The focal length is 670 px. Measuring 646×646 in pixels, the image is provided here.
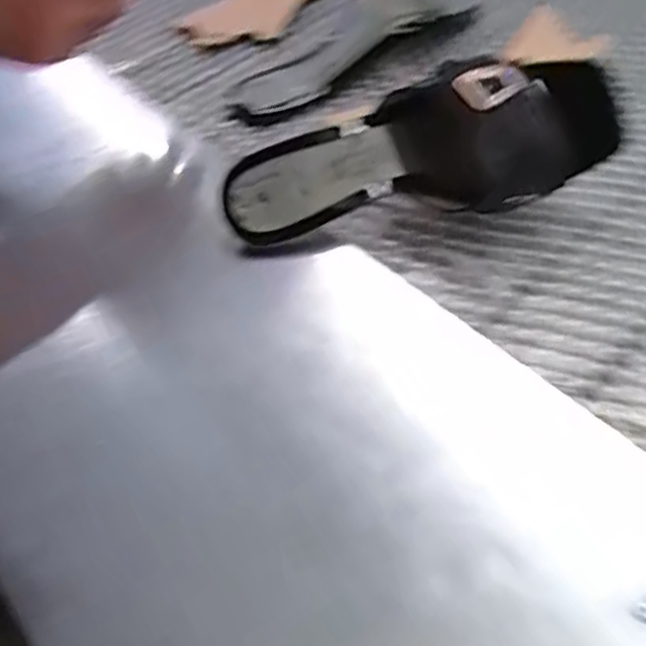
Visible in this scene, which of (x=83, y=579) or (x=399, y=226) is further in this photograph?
(x=399, y=226)

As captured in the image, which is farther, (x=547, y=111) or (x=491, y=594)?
(x=547, y=111)

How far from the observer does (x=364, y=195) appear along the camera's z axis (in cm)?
40.1

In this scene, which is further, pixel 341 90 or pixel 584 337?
pixel 341 90

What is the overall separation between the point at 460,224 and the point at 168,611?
0.279 meters

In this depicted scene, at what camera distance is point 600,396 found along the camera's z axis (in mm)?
347

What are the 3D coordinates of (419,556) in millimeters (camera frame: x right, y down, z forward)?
(41, 99, 284)

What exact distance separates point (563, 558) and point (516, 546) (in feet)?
0.064

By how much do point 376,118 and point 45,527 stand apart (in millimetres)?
289

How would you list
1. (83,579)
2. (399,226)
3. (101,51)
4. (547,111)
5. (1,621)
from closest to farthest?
(83,579) < (547,111) < (399,226) < (101,51) < (1,621)

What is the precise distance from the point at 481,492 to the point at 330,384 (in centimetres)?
9.2

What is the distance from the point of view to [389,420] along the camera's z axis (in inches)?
12.70

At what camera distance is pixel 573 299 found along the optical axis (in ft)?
1.252

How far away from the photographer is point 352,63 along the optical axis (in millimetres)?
513

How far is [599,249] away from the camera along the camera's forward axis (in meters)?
0.407

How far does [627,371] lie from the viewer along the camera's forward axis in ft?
1.161

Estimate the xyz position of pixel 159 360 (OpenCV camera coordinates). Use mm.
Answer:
(-92, 21, 375)

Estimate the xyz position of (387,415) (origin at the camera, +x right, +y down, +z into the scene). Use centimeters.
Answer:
(3.1, 4.5, 32.4)

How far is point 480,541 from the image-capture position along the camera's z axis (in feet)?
0.929

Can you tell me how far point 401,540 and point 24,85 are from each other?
0.392m

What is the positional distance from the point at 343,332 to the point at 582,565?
157mm

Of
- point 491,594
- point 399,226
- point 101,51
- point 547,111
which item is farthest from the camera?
point 101,51

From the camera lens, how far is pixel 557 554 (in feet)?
0.914
